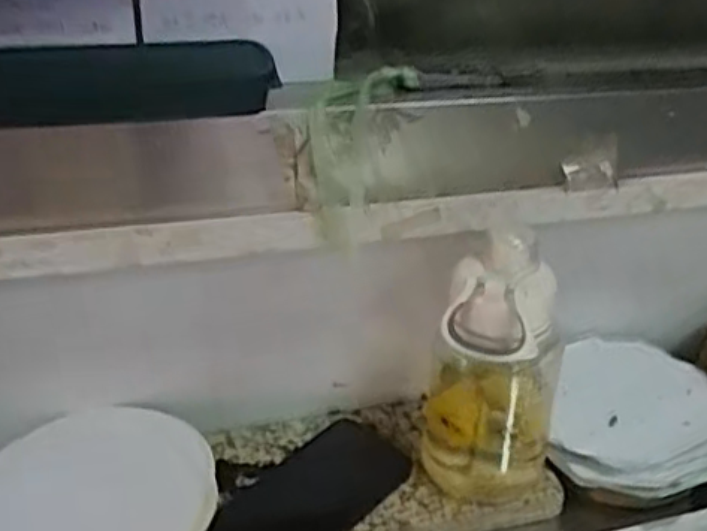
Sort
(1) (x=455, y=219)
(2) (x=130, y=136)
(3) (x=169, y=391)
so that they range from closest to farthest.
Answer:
(2) (x=130, y=136) → (1) (x=455, y=219) → (3) (x=169, y=391)

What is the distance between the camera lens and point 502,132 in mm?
571

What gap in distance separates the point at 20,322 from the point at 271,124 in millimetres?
226

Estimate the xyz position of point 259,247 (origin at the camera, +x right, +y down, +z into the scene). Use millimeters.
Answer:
(-56, -11, 540)

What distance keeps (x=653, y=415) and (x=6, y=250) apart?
0.470 m

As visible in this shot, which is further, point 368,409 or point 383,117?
point 368,409

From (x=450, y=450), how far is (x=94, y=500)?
25.3 centimetres

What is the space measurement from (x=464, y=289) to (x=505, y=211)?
69 mm

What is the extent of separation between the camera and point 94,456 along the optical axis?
0.625 metres

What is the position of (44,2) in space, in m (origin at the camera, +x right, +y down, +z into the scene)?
(-0.159, -0.136, 0.478)

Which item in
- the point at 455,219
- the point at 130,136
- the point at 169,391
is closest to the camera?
the point at 130,136

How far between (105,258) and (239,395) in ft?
0.665

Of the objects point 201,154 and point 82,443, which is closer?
point 201,154

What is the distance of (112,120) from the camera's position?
502 millimetres

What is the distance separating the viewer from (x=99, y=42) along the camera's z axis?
0.509m

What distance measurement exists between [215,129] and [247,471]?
259mm

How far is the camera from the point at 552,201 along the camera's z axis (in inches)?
23.61

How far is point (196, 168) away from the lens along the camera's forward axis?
1.712ft

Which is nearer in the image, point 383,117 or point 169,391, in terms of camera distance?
point 383,117

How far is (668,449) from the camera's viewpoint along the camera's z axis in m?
0.641

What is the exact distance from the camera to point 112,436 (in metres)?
0.625

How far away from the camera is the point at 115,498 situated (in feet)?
2.068

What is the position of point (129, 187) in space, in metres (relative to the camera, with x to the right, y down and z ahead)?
(-0.128, -0.044, 0.521)
